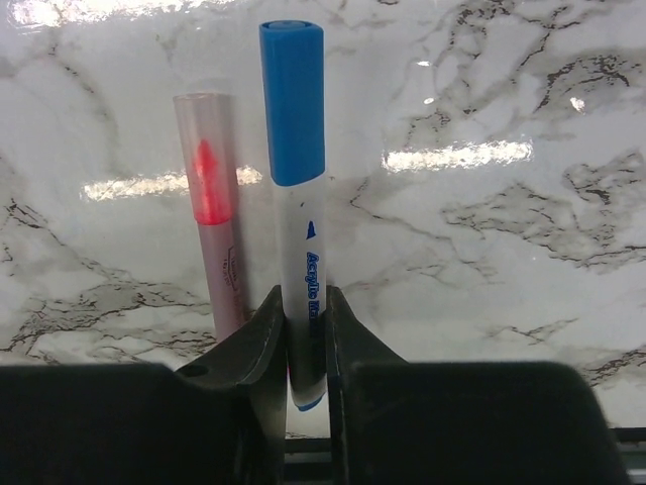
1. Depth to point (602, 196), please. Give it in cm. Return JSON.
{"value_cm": 13.3}
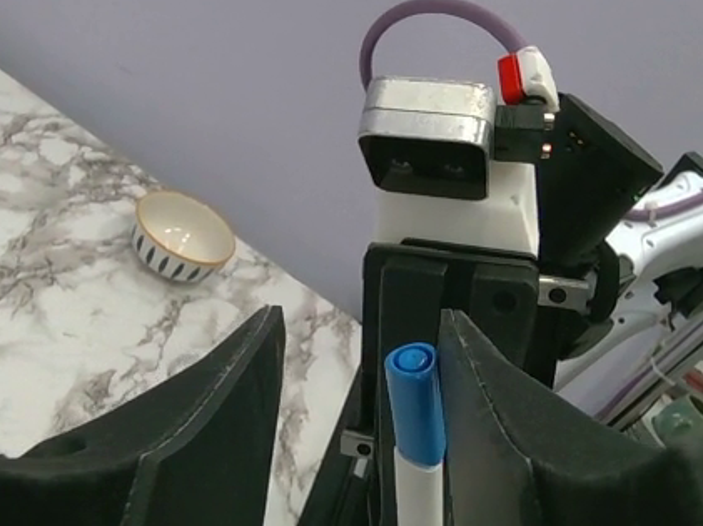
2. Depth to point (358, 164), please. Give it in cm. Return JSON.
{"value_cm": 83.3}
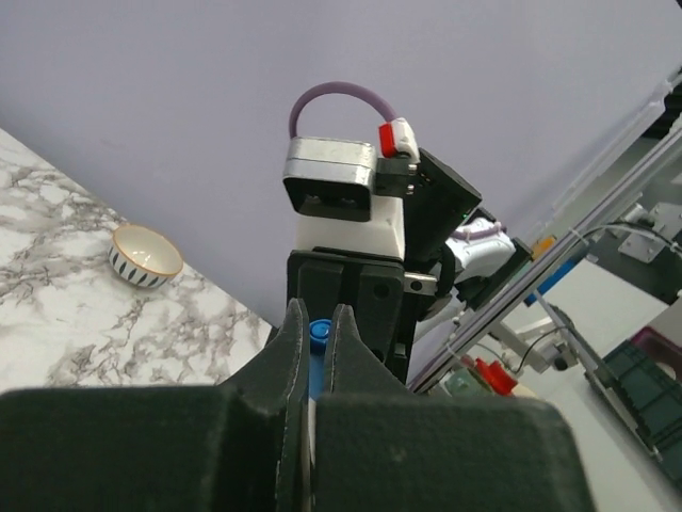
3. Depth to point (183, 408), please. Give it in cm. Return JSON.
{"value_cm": 3.3}
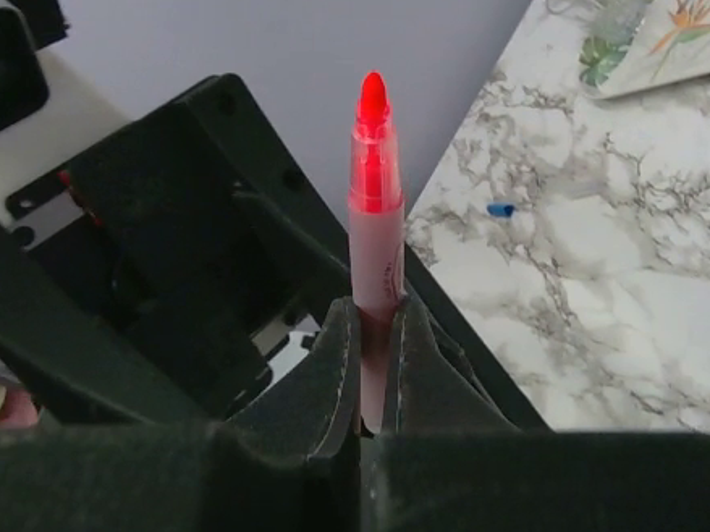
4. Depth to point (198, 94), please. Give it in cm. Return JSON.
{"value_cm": 20.1}
